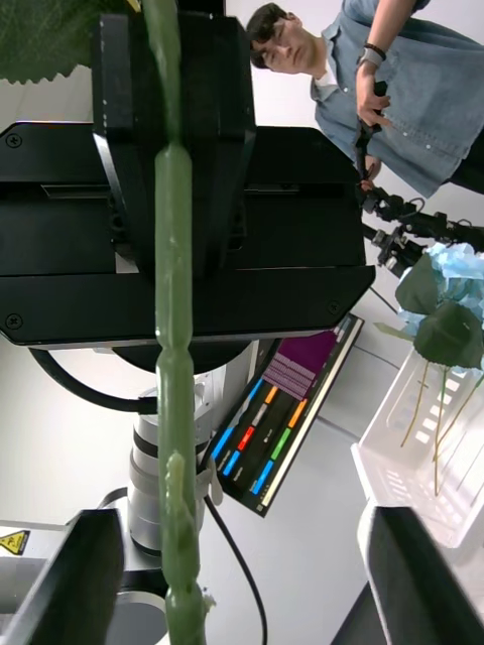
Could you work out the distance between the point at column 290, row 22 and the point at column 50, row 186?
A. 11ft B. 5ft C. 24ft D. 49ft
B. 5ft
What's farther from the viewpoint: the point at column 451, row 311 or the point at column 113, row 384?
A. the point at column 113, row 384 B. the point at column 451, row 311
A. the point at column 113, row 384
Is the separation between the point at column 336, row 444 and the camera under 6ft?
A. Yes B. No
B. No
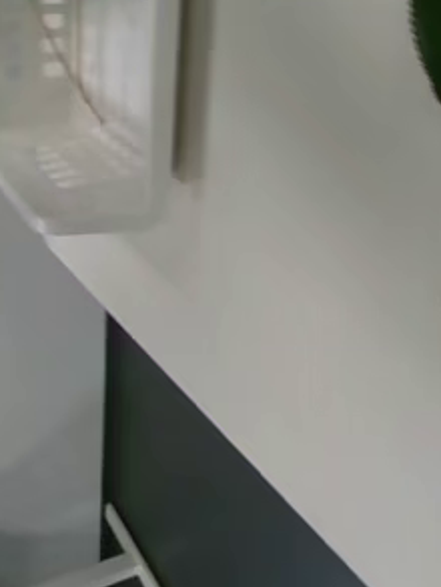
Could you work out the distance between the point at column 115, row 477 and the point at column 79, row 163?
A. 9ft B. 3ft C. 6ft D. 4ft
A. 9ft
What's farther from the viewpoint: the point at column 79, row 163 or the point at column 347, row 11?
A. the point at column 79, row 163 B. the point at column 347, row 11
A. the point at column 79, row 163
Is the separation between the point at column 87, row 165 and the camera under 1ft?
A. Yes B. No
B. No
